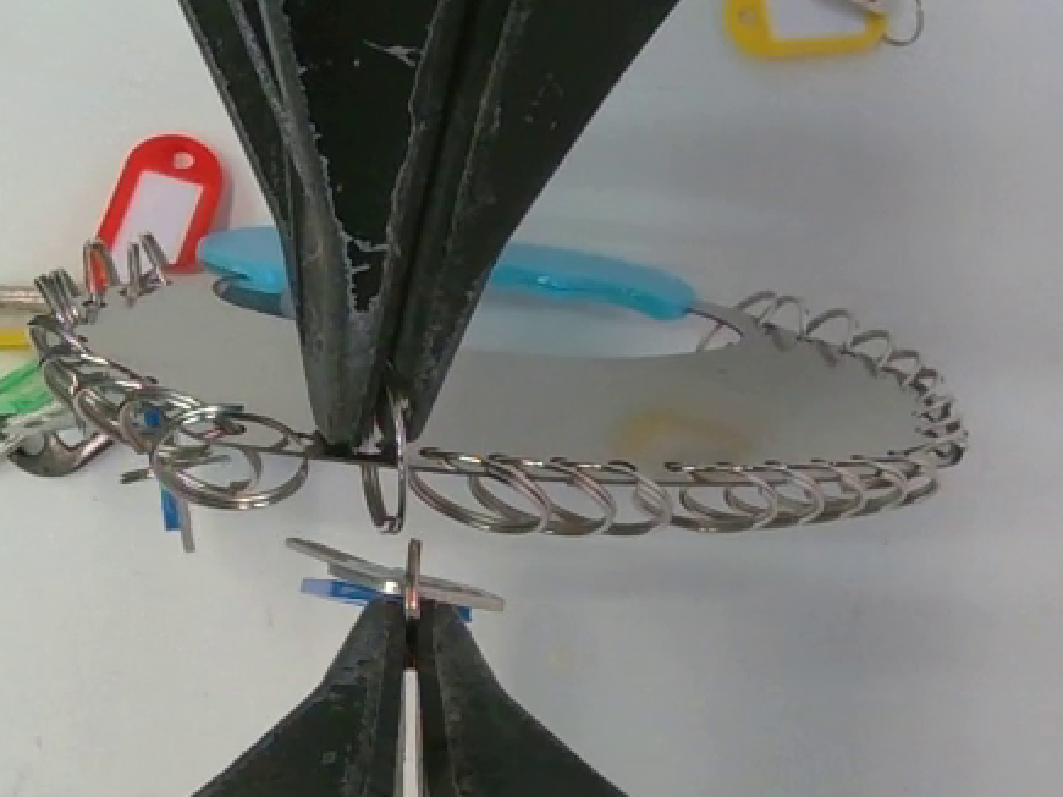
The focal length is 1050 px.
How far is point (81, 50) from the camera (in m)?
0.239
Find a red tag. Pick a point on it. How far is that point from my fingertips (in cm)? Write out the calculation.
Where the fingertips would meet: at (408, 623), depth ≈ 14.9 cm
Red tag: at (164, 196), depth ≈ 24.2 cm
Ahead = object depth - fingertip depth = 24.2 - 14.9 = 9.3 cm
Right of the fingertips ≈ -5.8 cm
Down from the fingertips ≈ -8.8 cm
Distance = sqrt(ahead^2 + right^2 + down^2) = sqrt(9.3^2 + (-5.8)^2 + (-8.8)^2) = 14.1 cm
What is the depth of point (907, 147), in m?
0.288
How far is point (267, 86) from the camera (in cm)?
9.4
